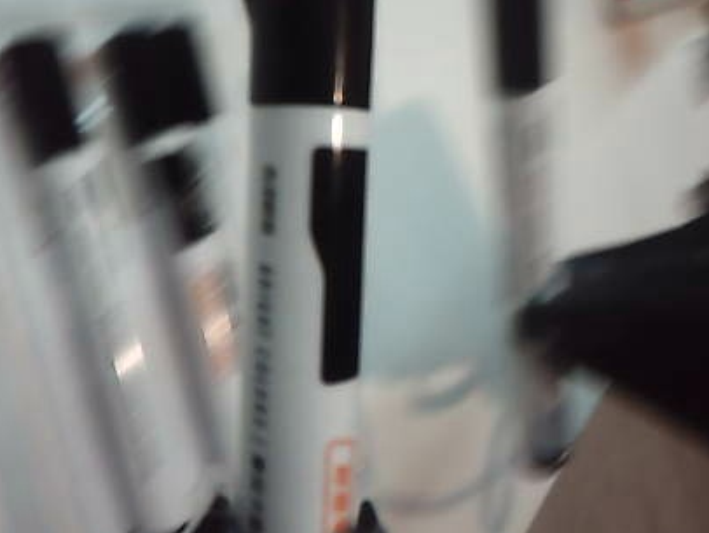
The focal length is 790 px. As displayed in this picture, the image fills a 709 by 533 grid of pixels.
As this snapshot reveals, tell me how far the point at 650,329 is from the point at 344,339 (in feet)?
0.419

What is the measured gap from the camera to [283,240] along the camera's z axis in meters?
0.088

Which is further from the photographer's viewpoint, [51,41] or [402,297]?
[402,297]

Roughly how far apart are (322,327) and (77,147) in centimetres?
14.5

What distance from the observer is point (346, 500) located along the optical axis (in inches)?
3.75

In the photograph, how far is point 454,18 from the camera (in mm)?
394

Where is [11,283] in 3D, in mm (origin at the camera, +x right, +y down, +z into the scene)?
(-88, 4, 205)

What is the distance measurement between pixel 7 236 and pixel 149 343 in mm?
47

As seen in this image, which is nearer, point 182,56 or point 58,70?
point 58,70

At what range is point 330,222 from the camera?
3.47 inches

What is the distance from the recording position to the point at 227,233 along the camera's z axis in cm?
24.7

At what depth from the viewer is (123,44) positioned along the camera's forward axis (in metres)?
0.228

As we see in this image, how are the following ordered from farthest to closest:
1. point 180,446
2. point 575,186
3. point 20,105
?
point 575,186
point 180,446
point 20,105

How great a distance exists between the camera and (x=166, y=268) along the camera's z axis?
22.9 cm

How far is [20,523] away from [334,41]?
17.6cm

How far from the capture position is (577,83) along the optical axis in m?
0.498

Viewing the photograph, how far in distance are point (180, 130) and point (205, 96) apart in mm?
15

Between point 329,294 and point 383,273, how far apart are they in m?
0.244

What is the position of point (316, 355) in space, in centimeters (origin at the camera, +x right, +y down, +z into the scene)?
(-0.4, 1.0, 9.0)

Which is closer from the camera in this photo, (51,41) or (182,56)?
(51,41)

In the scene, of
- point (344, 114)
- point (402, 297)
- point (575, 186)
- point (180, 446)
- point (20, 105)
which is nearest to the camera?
point (344, 114)

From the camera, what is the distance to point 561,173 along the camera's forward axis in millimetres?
467

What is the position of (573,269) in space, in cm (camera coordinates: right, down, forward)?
(5.7, 0.1, 20.7)
